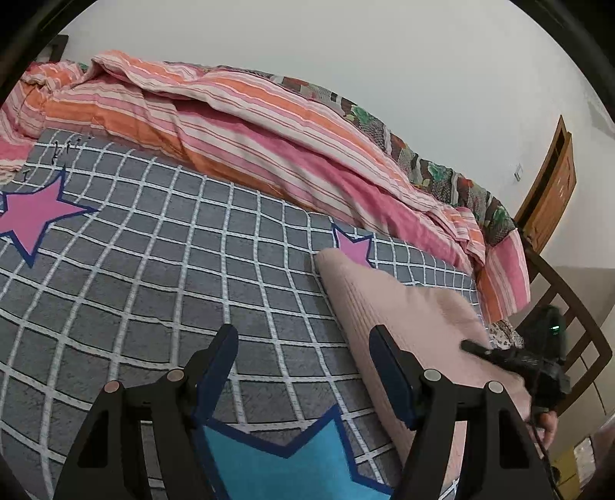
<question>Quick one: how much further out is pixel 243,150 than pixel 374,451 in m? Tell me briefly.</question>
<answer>About 0.185 metres further away.</answer>
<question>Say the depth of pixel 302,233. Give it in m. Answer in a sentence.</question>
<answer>That's 0.352 metres.</answer>
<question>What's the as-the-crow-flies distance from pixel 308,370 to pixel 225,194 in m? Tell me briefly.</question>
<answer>Around 0.249 metres, point to point.</answer>
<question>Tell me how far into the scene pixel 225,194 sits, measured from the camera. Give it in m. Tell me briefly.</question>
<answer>Somewhere near 0.305 metres.</answer>
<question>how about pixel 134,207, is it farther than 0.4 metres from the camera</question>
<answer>nope</answer>
